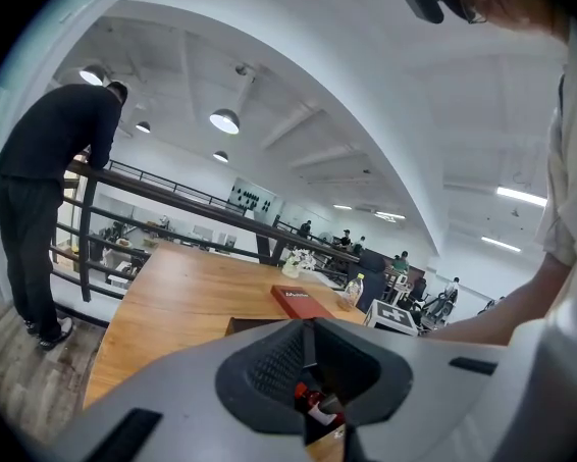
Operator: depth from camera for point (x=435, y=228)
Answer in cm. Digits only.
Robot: 287.2
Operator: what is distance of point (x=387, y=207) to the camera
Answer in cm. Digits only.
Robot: 495.3
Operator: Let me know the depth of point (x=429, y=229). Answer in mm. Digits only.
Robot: 2548
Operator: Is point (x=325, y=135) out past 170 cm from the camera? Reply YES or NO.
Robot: YES.
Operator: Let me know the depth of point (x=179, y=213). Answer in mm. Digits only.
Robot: 4920
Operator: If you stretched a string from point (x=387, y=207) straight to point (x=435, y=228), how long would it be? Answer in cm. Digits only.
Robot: 223.3
